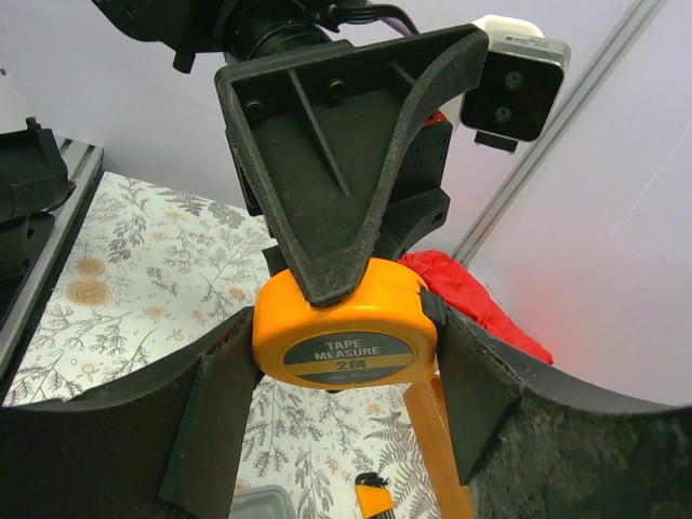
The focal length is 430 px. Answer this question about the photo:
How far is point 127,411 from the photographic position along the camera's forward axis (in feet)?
0.20

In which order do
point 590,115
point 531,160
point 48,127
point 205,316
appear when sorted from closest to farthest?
1. point 205,316
2. point 48,127
3. point 590,115
4. point 531,160

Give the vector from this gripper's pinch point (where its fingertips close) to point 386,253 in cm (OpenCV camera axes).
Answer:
(1.7, -2.3, 4.2)

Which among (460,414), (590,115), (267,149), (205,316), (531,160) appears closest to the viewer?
(460,414)

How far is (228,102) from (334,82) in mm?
38

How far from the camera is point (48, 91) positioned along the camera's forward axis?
58.2 cm

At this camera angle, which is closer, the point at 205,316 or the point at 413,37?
the point at 413,37

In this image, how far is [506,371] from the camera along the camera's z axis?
0.286 feet

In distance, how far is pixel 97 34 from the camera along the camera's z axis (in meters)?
0.55

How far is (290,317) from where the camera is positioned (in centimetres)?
11.5

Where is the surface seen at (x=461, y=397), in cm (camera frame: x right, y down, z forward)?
(3.0, 3.6, 11.4)

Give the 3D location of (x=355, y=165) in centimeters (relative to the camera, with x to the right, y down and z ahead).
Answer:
(0.2, -3.1, 13.3)

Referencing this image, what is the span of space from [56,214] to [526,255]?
0.76m

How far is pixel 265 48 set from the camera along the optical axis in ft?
0.66

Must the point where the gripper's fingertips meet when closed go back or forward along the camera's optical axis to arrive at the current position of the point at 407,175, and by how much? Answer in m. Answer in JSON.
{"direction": "forward", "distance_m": 0.058}

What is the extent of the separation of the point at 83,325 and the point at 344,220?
15.10 inches

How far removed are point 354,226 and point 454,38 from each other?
89 millimetres

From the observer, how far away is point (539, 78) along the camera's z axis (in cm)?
19.4

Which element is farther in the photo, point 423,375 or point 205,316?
point 205,316

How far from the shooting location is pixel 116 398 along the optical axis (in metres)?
0.07

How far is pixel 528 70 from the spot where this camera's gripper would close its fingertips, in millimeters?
143

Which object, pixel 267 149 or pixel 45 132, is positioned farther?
pixel 45 132

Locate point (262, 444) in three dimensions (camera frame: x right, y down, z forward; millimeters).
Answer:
(-81, 167, 390)

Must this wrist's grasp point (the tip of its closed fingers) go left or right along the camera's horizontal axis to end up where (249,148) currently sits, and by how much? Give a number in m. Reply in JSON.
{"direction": "left", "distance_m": 0.029}

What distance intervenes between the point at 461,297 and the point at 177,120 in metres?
0.54

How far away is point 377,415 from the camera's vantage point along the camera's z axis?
481 mm

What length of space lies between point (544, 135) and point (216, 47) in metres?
0.73
